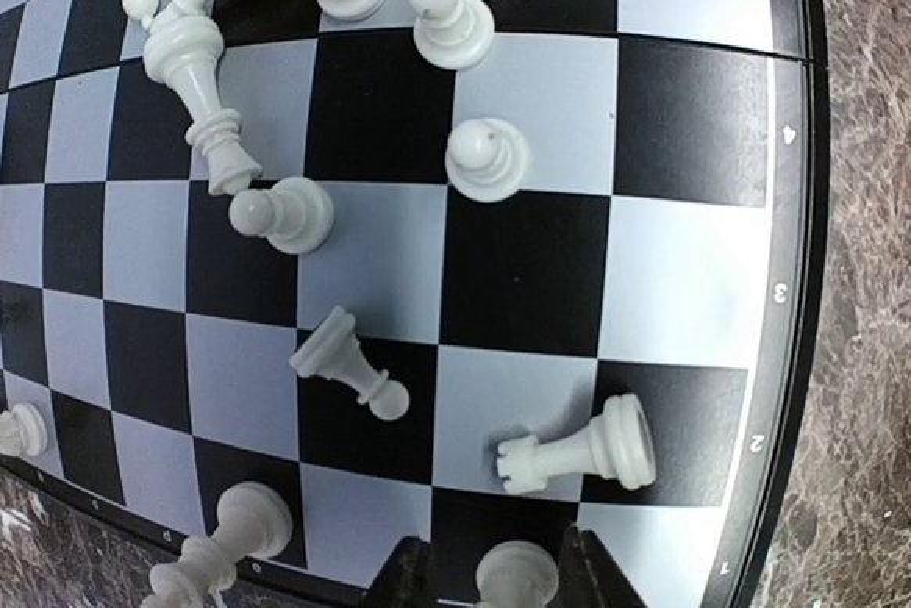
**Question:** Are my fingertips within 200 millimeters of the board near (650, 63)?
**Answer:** Yes.

